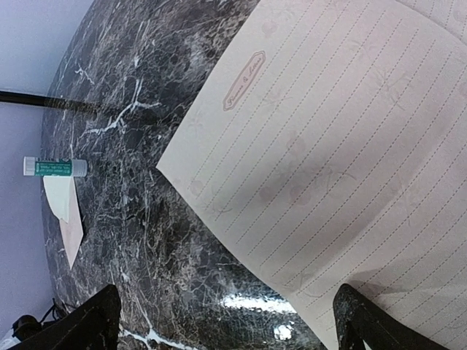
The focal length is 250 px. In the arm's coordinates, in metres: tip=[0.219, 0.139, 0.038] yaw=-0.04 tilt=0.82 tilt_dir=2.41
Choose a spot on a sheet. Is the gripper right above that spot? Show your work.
Sheet: pixel (317, 152)
Spot straight below the gripper: (268, 279)
Error right in the picture ≈ 0.025 m
Error up in the picture ≈ 0.062 m
Picture right, in the arm's axes = (cos(yaw), sin(yaw)) = (cos(-0.04), sin(-0.04)) = (0.999, -0.040)
Picture up, in the arm's axes = (-sin(yaw), cos(yaw)) = (0.040, 0.999)
Move = error right × picture right + error up × picture up = 0.025 × (0.999, -0.040) + 0.062 × (0.040, 0.999) = (0.027, 0.061) m
Target = tip + move = (0.219, 0.139) + (0.027, 0.061) = (0.246, 0.200) m
Distance to move = √(0.027² + 0.061²) = 0.067 m
Lined up (within 0.02 m)? 0.067 ≥ 0.02, so no
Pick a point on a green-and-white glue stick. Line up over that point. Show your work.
Green-and-white glue stick: pixel (34, 167)
Spot straight below the gripper: (268, 279)
Error right in the picture ≈ -0.277 m
Error up in the picture ≈ 0.070 m
Picture right, in the arm's axes = (cos(yaw), sin(yaw)) = (cos(-0.04), sin(-0.04)) = (0.999, -0.040)
Picture up, in the arm's axes = (-sin(yaw), cos(yaw)) = (0.040, 0.999)
Move = error right × picture right + error up × picture up = -0.277 × (0.999, -0.040) + 0.070 × (0.040, 0.999) = (-0.274, 0.081) m
Target = tip + move = (0.219, 0.139) + (-0.274, 0.081) = (-0.055, 0.220) m
Distance to move = √((-0.274)² + 0.081²) = 0.286 m
Lined up already (within 0.02 m)? 0.286 ≥ 0.02, so no
